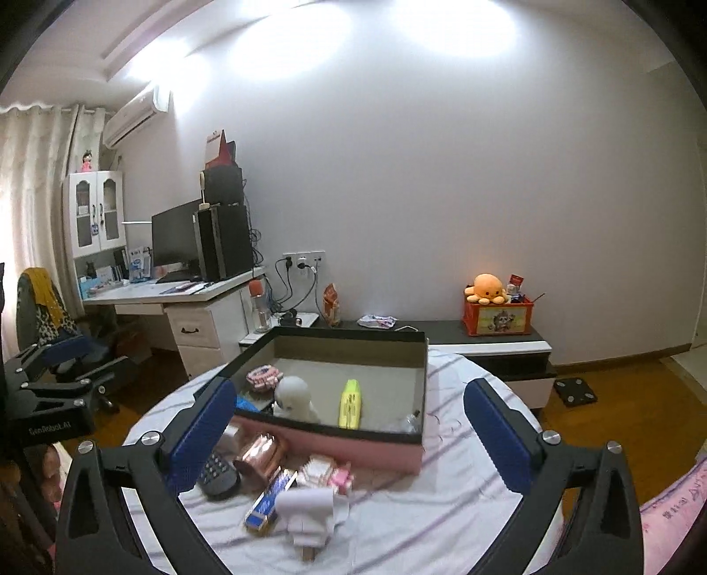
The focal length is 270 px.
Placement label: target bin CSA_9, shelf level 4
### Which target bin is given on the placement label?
The target bin is CSA_9.

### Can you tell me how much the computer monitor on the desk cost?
No, I can't tell its price from the picture.

### Tell me how far into the scene the spot at (435, 462) sits, measured from the camera.
About 23.9 centimetres from the camera.

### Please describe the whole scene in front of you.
A table with a white cloth holds an open box with a few items inside, and more small things lie in front of it. Behind it are a desk with a monitor, a low cabinet along a pale wall, and an orange plush toy sitting on a red box. An air conditioner and light curtains are at the upper left, and dark gripper fingers with blue pads reach in from below.

### Need depth of the black remote at (217, 473) from the camera.
Around 21.9 centimetres.

### Determine the additional camera distance of the spot at (447, 310) over the white round toy at (293, 393).
The spot at (447, 310) is 108.0 centimetres farther back.

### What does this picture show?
It shows a room seen past your gripper fingers, with an open box and scattered small items on a cloth-covered table and a desk and low cabinet against the wall behind.

